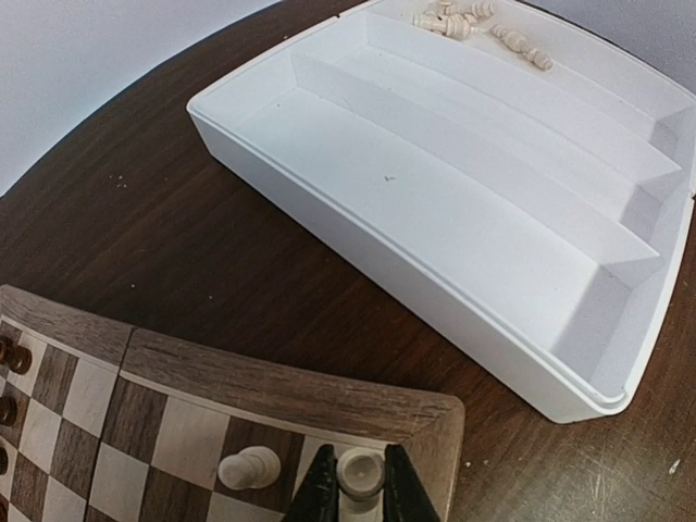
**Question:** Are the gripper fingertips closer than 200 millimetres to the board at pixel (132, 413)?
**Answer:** Yes

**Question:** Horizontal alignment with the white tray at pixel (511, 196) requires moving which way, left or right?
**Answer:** Right

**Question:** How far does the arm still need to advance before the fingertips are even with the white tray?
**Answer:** Roughly 121 millimetres

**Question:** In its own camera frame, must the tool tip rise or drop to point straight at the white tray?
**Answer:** Up

